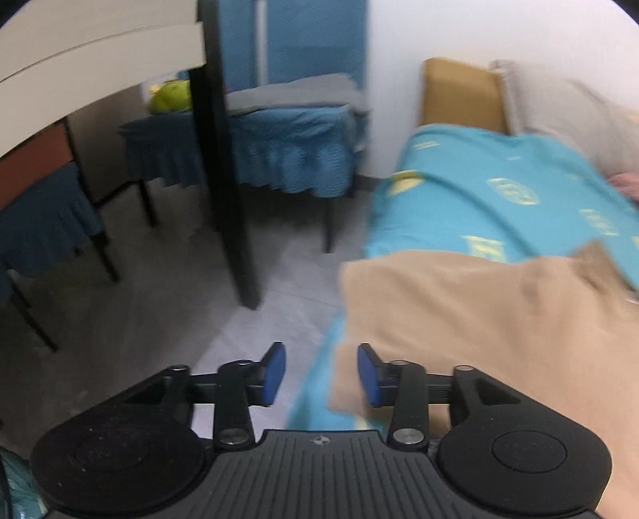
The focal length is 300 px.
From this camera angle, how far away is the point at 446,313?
0.661 feet

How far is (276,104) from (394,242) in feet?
1.703

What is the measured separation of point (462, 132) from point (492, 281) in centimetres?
48.4

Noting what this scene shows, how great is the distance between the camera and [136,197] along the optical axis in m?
1.156

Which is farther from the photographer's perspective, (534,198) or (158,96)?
(158,96)

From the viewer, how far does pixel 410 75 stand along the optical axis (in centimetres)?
77.0

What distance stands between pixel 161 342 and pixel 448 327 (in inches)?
27.35

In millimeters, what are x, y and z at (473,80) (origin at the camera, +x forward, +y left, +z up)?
(604, -415, 542)

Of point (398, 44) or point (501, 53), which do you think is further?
point (398, 44)

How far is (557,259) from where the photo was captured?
213 mm

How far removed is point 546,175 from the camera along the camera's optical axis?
0.427 meters

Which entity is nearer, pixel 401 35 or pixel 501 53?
pixel 501 53

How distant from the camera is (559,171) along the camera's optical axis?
450 mm

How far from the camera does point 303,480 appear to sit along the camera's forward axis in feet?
0.156

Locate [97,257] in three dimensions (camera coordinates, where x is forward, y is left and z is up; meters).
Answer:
(0.877, 0.836, 0.080)

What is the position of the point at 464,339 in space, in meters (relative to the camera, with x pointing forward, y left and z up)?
(0.187, -0.098, -0.042)

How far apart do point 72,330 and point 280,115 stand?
0.853m

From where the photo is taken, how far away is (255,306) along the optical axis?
2.443 feet

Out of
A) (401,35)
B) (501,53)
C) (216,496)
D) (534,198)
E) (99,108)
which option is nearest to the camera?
(216,496)

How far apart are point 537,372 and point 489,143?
52.8 centimetres

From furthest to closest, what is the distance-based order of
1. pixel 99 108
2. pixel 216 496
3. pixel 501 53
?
pixel 99 108
pixel 501 53
pixel 216 496

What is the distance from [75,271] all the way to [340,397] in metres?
1.147

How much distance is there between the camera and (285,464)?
5.2cm
